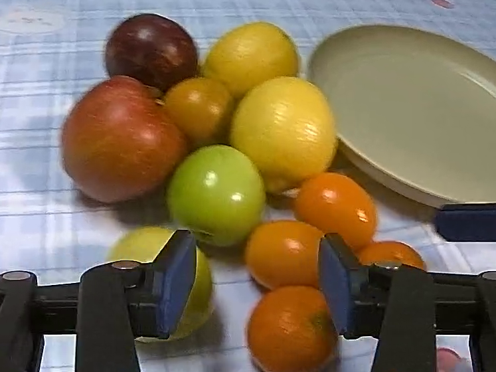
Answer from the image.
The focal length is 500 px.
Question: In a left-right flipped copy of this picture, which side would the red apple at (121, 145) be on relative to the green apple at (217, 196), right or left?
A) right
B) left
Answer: A

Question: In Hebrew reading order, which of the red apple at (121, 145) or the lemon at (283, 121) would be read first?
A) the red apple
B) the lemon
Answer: B

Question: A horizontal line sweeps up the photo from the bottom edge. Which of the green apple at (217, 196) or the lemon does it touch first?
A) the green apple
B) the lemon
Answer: A

